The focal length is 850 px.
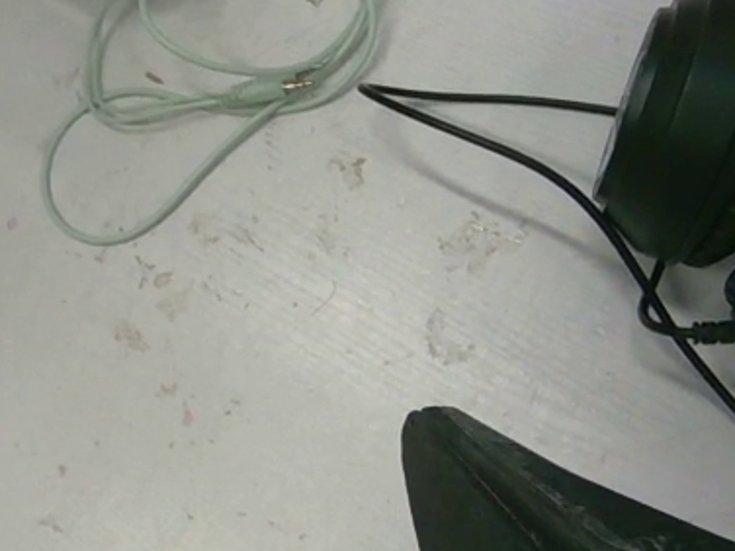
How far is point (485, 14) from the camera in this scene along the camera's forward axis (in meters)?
0.417

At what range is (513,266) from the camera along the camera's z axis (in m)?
0.383

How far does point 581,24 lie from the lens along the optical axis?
40.7 cm

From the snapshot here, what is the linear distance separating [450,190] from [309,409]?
4.60 inches

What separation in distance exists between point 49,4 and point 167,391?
0.243 m

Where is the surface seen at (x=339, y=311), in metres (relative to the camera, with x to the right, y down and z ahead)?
(-0.014, 0.017, 0.393)

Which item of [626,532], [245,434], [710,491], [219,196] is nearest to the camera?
[626,532]

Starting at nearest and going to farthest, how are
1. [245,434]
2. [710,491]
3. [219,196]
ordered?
[710,491] < [245,434] < [219,196]

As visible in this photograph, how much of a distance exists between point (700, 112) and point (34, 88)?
0.342 m

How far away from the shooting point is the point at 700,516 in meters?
0.345

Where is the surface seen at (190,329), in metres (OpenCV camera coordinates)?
(-0.086, 0.026, 0.404)

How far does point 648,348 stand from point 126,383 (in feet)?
0.761

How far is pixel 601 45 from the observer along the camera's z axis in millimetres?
402

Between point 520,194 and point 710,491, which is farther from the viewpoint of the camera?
point 520,194

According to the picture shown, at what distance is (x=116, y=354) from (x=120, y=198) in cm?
8.3

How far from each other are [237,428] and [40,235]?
156 mm

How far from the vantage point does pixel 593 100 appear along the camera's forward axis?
396 mm

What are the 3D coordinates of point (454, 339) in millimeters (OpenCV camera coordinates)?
(36, 28, 380)

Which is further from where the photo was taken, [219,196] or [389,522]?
[219,196]

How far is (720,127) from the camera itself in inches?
11.22

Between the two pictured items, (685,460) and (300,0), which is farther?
(300,0)

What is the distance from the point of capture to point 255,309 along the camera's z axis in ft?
1.315

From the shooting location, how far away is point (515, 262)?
1.258ft
